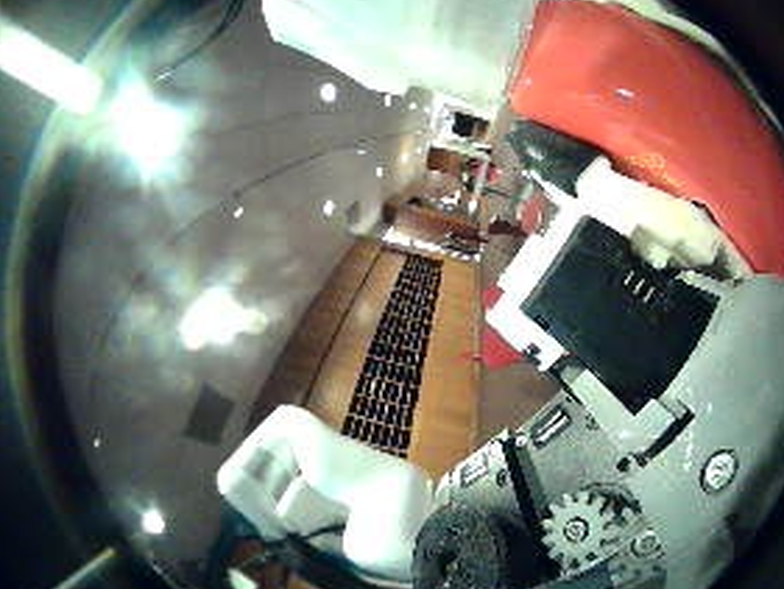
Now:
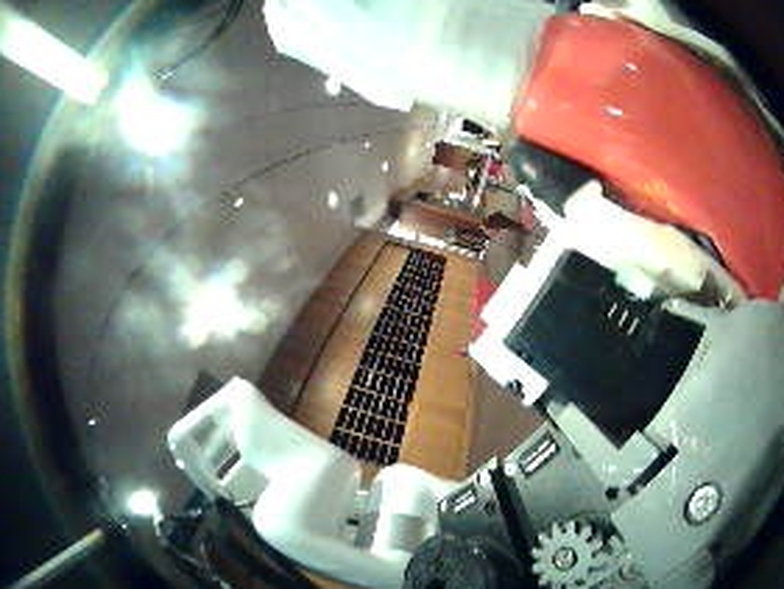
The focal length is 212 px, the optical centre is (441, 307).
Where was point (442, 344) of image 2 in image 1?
[443, 348]
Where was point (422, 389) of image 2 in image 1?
[426, 394]
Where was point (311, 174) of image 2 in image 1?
[308, 180]
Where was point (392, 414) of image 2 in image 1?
[397, 420]
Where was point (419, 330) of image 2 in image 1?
[420, 335]
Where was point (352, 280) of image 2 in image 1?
[351, 287]
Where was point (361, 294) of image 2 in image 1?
[360, 300]
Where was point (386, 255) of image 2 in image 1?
[382, 261]
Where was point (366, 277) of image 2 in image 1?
[364, 284]
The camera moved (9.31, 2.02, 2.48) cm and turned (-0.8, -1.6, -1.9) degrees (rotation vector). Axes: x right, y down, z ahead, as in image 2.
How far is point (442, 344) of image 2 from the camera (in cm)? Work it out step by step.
Match in image 1: (443, 348)
Lens distortion: small
With the camera's turn undone = (443, 348) rotated by (0.8, 1.6, 1.9) degrees = (448, 345)
Shift in x = 448 - 442 = 6 px, too small to triangulate
Depth: about 339.0 cm
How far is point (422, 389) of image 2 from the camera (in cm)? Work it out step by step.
Match in image 1: (426, 394)
Lens distortion: small
With the camera's turn undone = (426, 394) rotated by (0.8, 1.6, 1.9) degrees = (429, 390)
Shift in x = 429 - 422 = 7 px, too small to triangulate
Depth: about 289.4 cm
